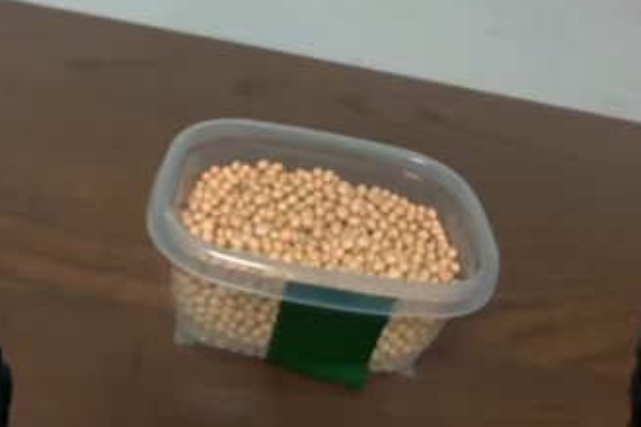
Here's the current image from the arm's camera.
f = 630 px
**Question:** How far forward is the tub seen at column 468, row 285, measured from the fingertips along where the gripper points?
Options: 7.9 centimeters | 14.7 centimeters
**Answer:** 14.7 centimeters

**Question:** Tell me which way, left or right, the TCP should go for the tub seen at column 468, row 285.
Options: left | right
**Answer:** right

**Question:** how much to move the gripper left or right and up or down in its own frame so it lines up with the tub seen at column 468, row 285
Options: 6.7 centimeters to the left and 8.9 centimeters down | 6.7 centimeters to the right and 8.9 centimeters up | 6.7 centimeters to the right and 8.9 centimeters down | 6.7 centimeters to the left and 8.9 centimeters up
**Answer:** 6.7 centimeters to the right and 8.9 centimeters down

